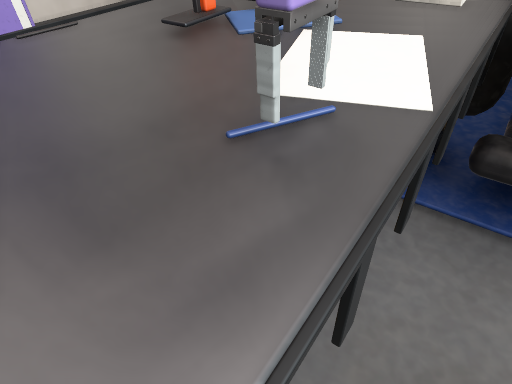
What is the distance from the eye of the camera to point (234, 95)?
59.5 cm

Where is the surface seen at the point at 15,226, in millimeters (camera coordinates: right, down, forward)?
(-257, 37, 368)

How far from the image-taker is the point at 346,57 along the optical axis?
70.5 centimetres

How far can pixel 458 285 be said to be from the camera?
1149 mm

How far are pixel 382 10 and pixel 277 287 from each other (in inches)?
38.56

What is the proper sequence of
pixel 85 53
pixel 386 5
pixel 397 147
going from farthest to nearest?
pixel 386 5 > pixel 85 53 > pixel 397 147

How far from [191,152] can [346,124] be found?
0.228 meters

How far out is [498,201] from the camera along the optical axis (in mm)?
1399

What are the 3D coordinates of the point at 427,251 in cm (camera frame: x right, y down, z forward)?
(62.9, 21.8, 126.2)

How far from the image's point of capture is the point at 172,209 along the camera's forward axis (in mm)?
379

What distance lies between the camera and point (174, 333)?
27.0cm

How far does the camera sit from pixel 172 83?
64.4cm

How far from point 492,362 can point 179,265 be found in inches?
41.40

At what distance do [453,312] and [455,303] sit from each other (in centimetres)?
3.7

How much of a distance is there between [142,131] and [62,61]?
16.08 inches

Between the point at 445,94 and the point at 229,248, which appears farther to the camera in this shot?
the point at 445,94

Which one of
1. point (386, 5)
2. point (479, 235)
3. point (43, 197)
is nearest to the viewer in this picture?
point (43, 197)

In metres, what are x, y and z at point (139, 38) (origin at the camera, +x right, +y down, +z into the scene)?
(-0.294, -0.387, 0.869)

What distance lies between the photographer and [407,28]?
0.849 meters

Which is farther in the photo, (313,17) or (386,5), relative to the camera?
(386,5)

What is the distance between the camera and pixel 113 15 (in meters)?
1.061

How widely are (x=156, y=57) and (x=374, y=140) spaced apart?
0.527 metres

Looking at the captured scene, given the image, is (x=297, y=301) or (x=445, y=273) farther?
(x=445, y=273)
